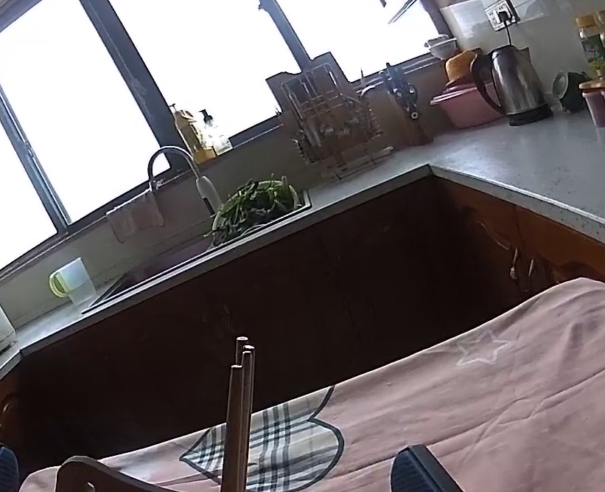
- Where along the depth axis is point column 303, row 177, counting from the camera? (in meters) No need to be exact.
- about 1.70 meters
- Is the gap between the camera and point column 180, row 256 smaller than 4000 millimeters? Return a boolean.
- true
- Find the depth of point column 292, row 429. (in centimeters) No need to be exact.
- about 44 centimeters
